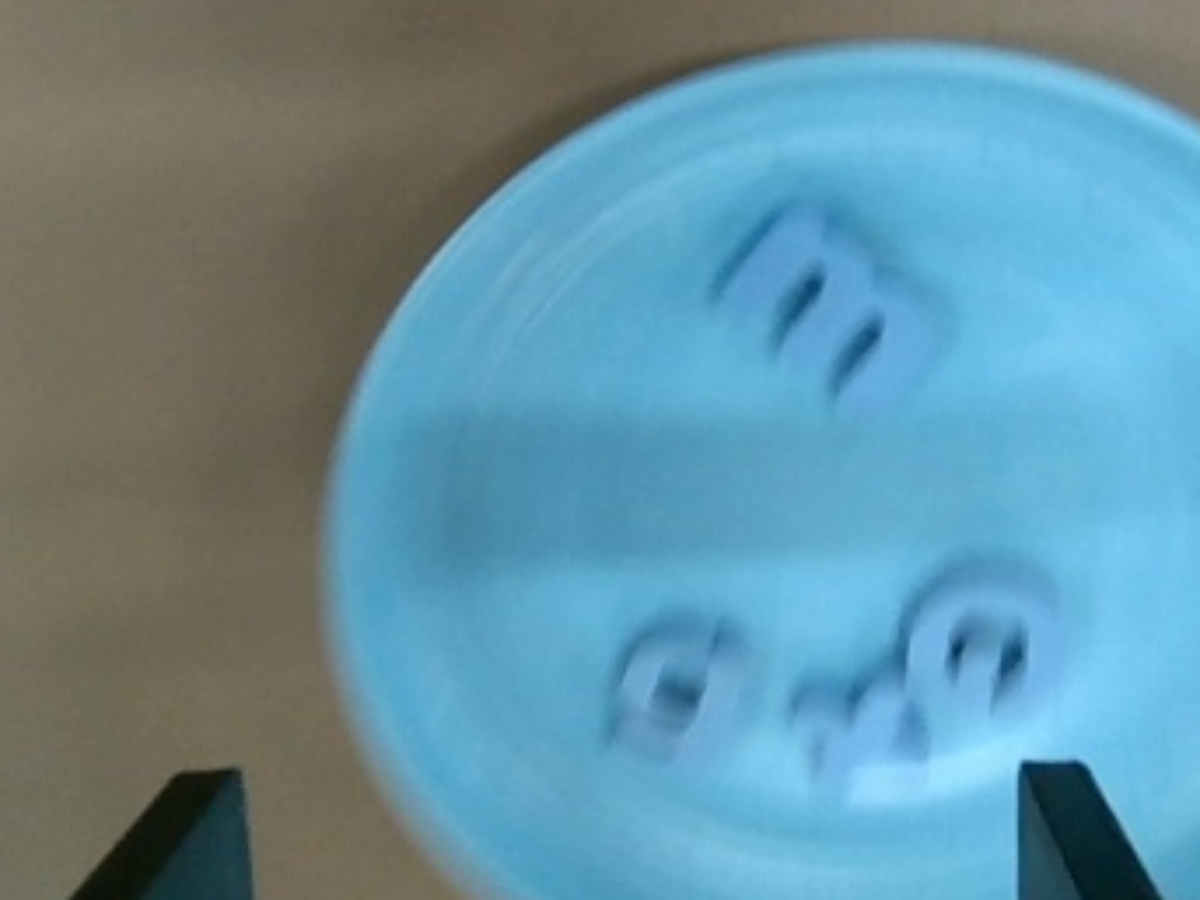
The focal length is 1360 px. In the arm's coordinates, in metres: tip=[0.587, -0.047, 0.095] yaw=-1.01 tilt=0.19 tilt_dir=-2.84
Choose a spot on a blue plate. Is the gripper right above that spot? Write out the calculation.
Blue plate: pixel (890, 425)
Going straight down, the gripper lands at: (683, 465)
Offset right in the image ≈ 0.039 m
Offset up in the image ≈ 0.007 m
Image right, in the arm's axes = (cos(yaw), sin(yaw)) = (cos(-1.01), sin(-1.01)) = (0.532, -0.847)
Image up, in the arm's axes = (-sin(yaw), cos(yaw)) = (0.847, 0.532)
Move = offset right * image right + offset up * image up = 0.039 * (0.532, -0.847) + 0.007 * (0.847, 0.532) = (0.027, -0.029) m
New position = tip + move = (0.587, -0.047) + (0.027, -0.029) = (0.614, -0.076) m
Length of the move = sqrt(0.027^2 + (-0.029)^2) = 0.040 m
Lined up (within 0.02 m)? 0.040 >= 0.02, so no
